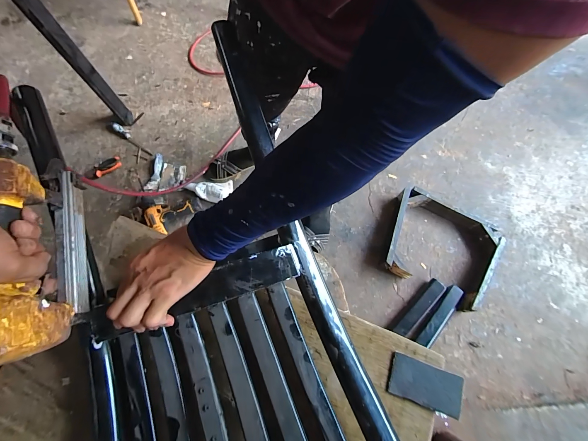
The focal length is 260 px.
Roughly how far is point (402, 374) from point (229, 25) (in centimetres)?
60.7

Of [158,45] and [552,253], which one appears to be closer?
[552,253]

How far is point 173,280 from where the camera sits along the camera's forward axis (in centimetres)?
32.4

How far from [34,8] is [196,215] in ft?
3.152

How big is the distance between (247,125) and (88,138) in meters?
1.114

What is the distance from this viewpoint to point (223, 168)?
105.8cm

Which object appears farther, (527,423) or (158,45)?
(158,45)

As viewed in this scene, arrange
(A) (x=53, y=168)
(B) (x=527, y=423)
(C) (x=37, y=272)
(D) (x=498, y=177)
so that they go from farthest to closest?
(D) (x=498, y=177), (B) (x=527, y=423), (A) (x=53, y=168), (C) (x=37, y=272)

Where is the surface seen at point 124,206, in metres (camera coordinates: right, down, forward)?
(-0.665, -0.056, 1.029)

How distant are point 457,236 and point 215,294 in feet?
3.381

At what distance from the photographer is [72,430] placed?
0.364 metres

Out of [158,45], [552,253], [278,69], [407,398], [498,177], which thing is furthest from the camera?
[158,45]

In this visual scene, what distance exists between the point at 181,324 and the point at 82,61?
3.789ft

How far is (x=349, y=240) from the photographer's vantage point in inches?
39.74

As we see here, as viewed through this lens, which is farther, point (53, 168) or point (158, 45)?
point (158, 45)

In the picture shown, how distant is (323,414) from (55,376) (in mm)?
390

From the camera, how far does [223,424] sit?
12.61 inches

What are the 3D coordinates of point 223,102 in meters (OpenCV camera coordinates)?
(-0.338, -0.563, 1.263)

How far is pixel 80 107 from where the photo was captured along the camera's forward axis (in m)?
1.206

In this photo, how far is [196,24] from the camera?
1.453 m

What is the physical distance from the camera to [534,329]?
928mm

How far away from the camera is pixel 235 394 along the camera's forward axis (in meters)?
0.335

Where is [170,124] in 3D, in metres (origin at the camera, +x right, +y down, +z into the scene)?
(-0.559, -0.436, 1.191)
